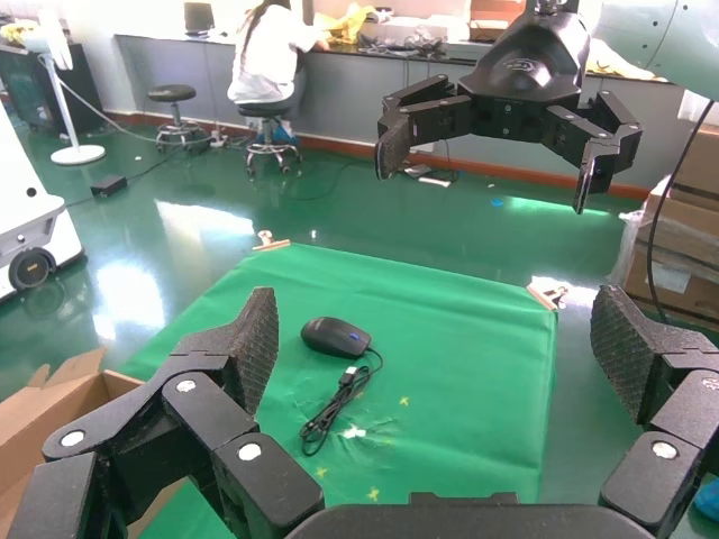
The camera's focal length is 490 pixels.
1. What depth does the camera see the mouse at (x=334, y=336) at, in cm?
Maybe 75.0 centimetres.
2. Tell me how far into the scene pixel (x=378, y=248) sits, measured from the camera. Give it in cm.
The depth is 250.4 centimetres.
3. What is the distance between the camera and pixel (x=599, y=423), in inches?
Close to 57.4 inches.
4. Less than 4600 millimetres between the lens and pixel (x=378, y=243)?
Yes
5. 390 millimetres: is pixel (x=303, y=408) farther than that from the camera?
Yes
